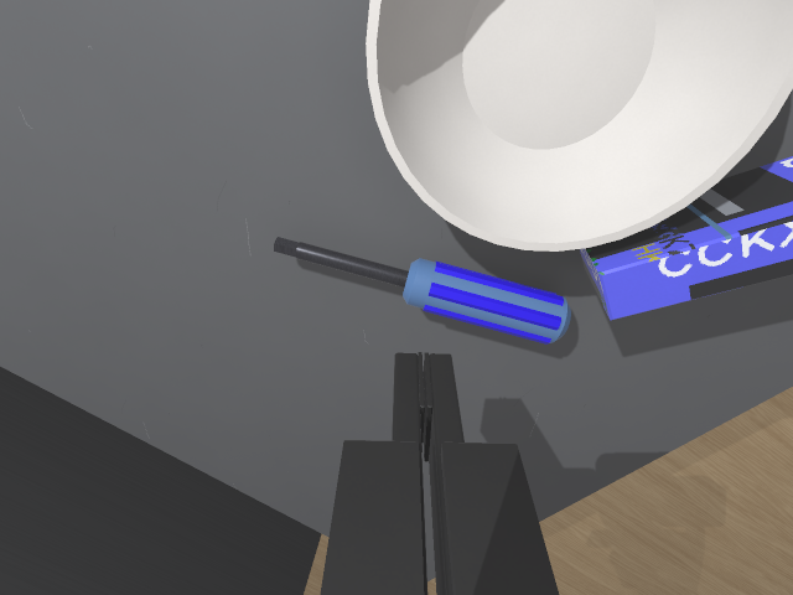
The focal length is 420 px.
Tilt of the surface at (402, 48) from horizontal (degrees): 59°
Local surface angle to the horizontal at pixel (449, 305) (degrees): 8°
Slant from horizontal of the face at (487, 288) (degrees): 51°
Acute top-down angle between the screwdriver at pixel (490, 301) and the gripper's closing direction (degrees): 12°
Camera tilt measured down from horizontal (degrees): 57°
